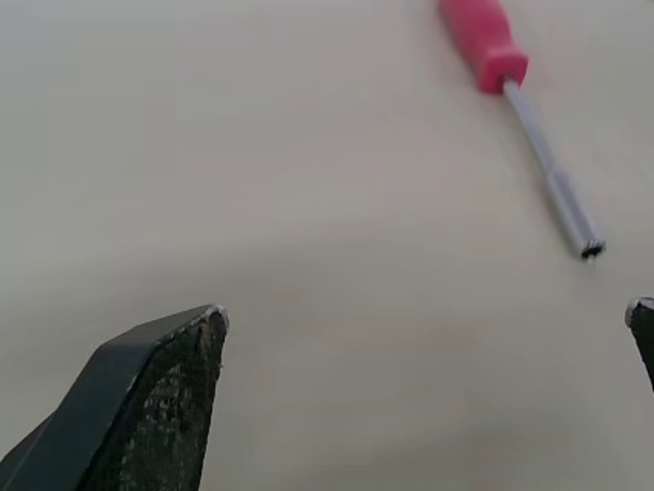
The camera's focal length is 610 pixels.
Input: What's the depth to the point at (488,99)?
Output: Around 204 millimetres
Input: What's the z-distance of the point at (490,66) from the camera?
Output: Around 192 millimetres
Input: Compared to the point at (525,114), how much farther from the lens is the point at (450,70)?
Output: Around 30 millimetres
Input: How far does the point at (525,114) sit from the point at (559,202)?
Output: Around 35 millimetres
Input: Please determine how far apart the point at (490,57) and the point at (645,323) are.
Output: Around 119 millimetres
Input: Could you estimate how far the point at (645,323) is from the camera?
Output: Around 97 millimetres
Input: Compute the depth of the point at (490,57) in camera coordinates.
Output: Around 190 millimetres
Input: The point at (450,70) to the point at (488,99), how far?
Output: Around 20 millimetres
